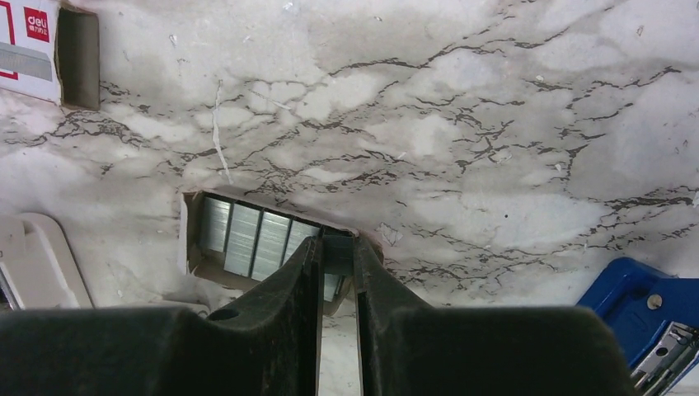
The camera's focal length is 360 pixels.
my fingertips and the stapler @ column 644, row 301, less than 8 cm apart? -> Nope.
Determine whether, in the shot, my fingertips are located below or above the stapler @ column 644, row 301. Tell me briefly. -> The fingertips appear above the stapler @ column 644, row 301 in the shot.
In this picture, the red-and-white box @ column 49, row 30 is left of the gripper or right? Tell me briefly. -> Hmm, left.
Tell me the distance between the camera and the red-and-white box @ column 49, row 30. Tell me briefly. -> 12.7 cm from the camera.
